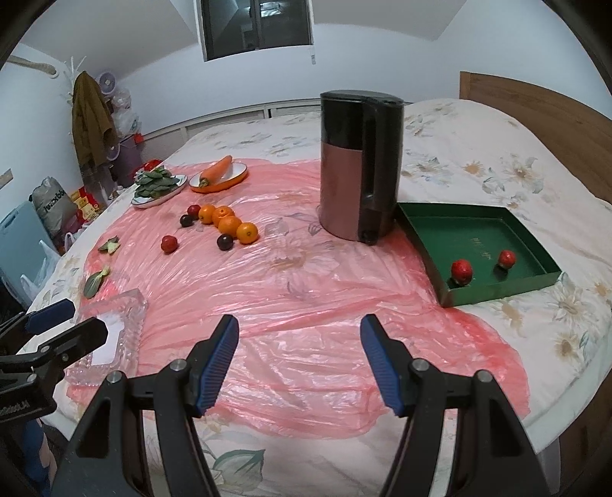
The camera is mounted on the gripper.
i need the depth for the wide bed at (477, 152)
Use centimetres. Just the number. 57.6
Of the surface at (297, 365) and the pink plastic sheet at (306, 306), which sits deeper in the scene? pink plastic sheet at (306, 306)
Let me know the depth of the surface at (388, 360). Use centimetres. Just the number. 7.6
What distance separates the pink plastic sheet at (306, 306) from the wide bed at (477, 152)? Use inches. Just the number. 31.3
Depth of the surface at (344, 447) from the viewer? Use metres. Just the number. 0.146
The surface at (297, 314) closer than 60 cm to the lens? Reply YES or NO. YES
